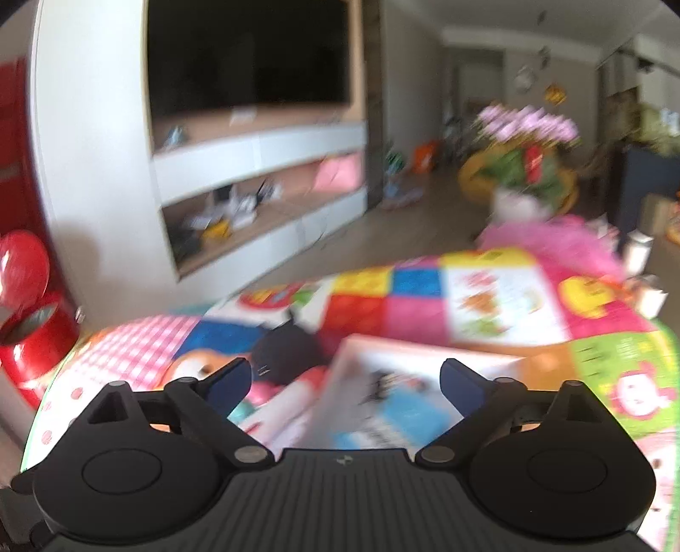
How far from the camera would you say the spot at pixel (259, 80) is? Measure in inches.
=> 55.5 in
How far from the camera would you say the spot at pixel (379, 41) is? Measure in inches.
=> 82.0 in
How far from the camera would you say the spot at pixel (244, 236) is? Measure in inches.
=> 61.3 in
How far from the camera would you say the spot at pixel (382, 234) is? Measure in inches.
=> 85.6 in
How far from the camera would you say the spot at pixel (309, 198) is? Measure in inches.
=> 82.9 in
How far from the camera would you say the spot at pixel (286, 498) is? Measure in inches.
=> 1.8 in
